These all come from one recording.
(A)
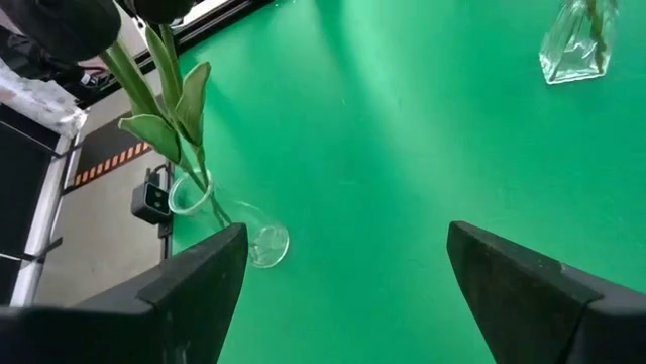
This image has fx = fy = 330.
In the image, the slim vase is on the left.
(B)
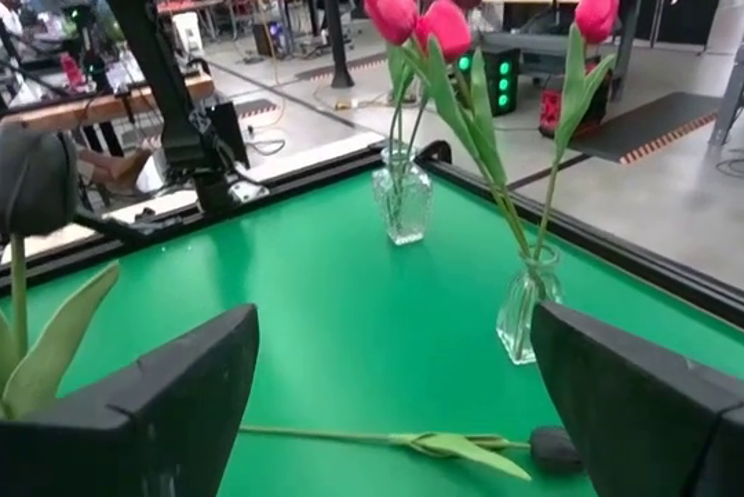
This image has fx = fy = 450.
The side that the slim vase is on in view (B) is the right.
